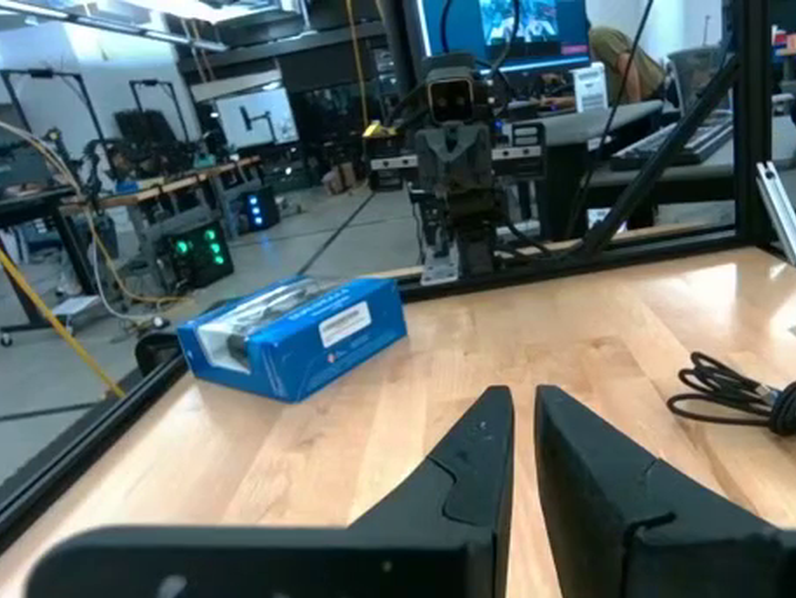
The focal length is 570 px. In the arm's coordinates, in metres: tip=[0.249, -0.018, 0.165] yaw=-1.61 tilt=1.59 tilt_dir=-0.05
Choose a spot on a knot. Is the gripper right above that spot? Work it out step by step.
Knot: at (795, 415)
Where the gripper would land: below the image
Offset right in the image ≈ 0.173 m
Offset up in the image ≈ 0.217 m
Image right, in the arm's axes = (cos(yaw), sin(yaw)) = (cos(-1.61), sin(-1.61)) = (-0.039, -0.999)
Image up, in the arm's axes = (-sin(yaw), cos(yaw)) = (0.999, -0.039)
Move = offset right * image right + offset up * image up = 0.173 * (-0.039, -0.999) + 0.217 * (0.999, -0.039) = (0.210, -0.181) m
Goal = tip + move = (0.249, -0.018) + (0.210, -0.181) = (0.459, -0.199) m
Distance to move = sqrt(0.210^2 + (-0.181)^2) = 0.277 m
Lined up (within 0.02 m)? 0.277 >= 0.02, so no
